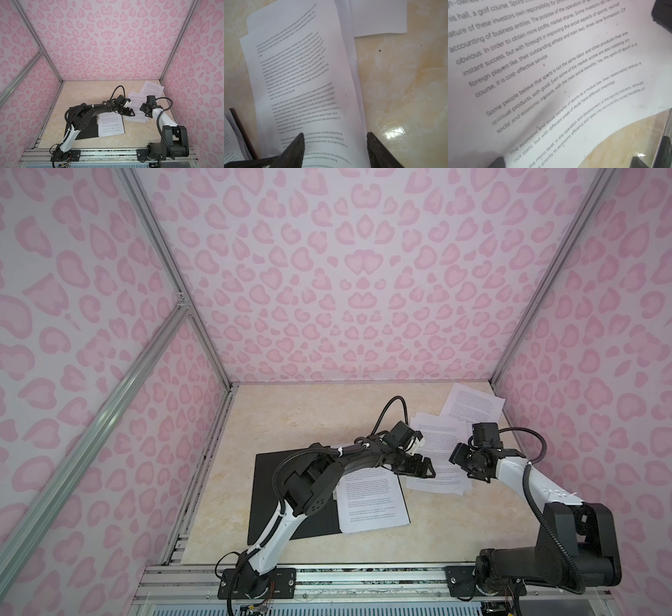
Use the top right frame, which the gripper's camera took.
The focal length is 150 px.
required lateral move for the top sheet at <519, 38>: left
remaining TCP advance to the top sheet at <519, 38>: 3.8 centimeters
the top sheet at <519, 38> vertical offset from gripper line, tool frame: up 6.6 centimeters
